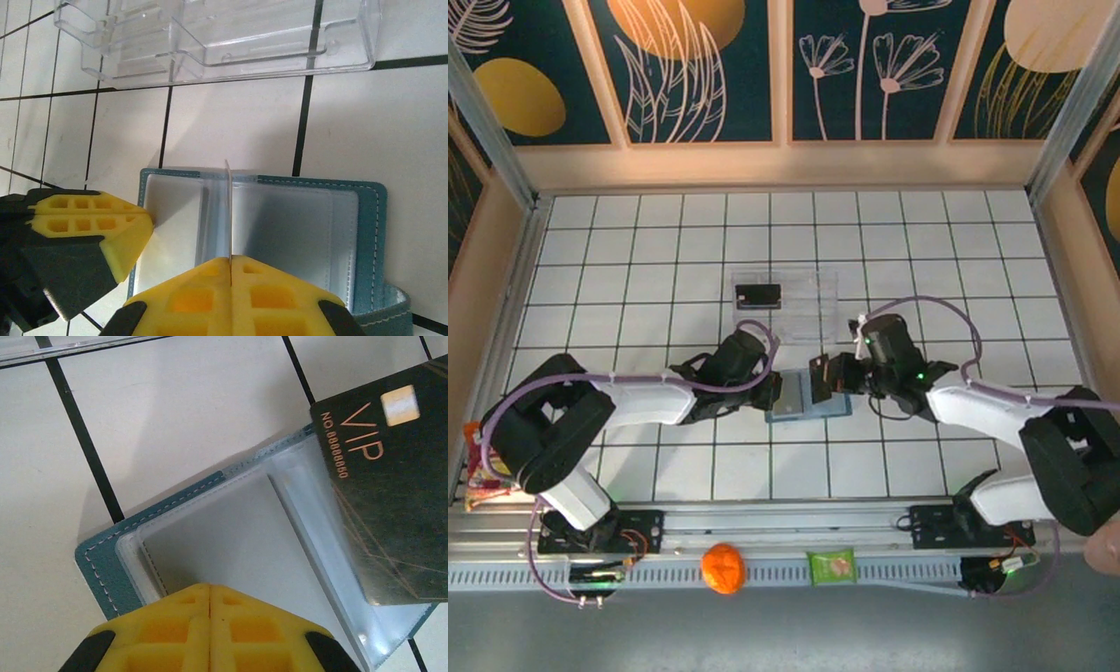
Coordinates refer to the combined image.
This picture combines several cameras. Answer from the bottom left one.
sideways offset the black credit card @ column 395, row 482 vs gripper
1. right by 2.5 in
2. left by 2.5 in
1
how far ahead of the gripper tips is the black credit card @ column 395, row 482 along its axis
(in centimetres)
2.3 cm.
